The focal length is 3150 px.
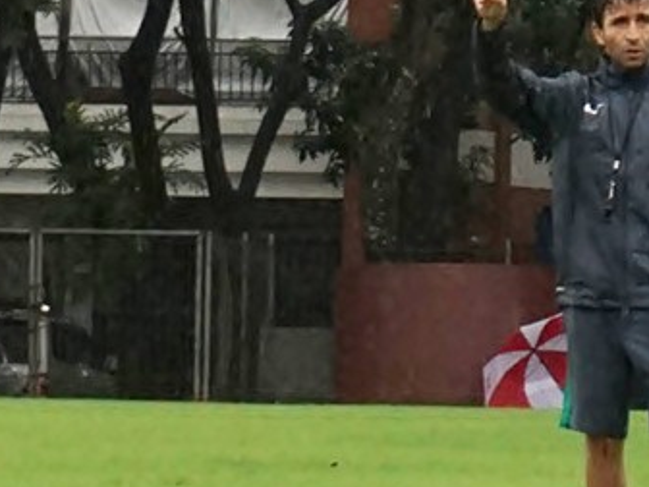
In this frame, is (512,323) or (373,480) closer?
(373,480)

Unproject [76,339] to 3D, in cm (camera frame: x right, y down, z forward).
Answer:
(-281, 108, 3575)

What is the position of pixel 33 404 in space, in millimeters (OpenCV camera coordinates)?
(-2444, 1356, 26512)

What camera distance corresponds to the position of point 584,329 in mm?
10088

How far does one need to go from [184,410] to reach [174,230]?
401 inches

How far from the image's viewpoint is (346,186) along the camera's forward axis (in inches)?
1653

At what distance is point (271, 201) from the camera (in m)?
45.6

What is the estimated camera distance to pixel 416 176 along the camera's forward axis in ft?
122

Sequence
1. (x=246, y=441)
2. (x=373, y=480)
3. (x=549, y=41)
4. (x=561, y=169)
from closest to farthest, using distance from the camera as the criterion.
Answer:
(x=561, y=169), (x=373, y=480), (x=246, y=441), (x=549, y=41)

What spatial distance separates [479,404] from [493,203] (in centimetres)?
669

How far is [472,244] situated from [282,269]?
10.5 feet

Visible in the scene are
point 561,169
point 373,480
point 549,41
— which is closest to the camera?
point 561,169

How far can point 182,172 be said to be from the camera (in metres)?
42.1

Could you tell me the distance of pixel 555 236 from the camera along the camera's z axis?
10.3 meters

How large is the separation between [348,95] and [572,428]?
91.2 feet

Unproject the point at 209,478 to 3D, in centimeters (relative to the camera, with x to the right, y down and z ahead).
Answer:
(-63, 128, 1716)

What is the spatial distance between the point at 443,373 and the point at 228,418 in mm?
11955

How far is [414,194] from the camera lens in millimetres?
37505

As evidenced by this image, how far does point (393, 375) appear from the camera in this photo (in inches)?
1438

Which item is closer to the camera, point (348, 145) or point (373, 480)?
point (373, 480)

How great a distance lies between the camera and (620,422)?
399 inches

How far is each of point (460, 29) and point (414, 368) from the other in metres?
3.98

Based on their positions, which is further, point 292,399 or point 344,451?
point 292,399
